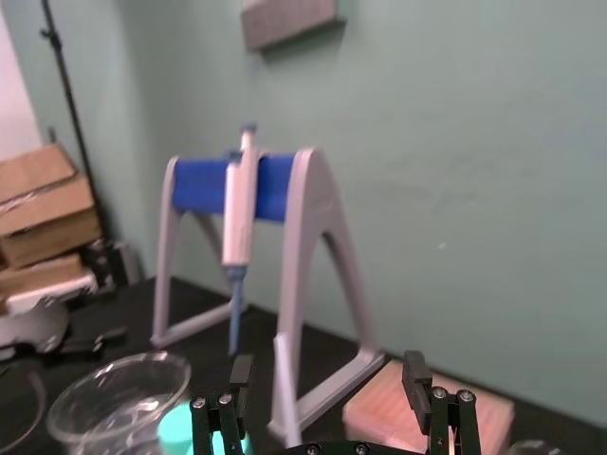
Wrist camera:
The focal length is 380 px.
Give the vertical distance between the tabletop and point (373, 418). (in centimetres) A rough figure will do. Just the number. 5
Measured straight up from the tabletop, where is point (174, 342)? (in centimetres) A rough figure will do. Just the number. 0
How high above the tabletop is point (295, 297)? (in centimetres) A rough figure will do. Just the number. 14
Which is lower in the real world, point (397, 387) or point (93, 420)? point (397, 387)
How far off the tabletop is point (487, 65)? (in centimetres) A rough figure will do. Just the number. 36
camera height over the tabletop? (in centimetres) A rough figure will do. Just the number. 28
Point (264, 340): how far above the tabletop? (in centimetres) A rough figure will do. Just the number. 0
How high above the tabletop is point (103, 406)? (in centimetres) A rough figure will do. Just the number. 9
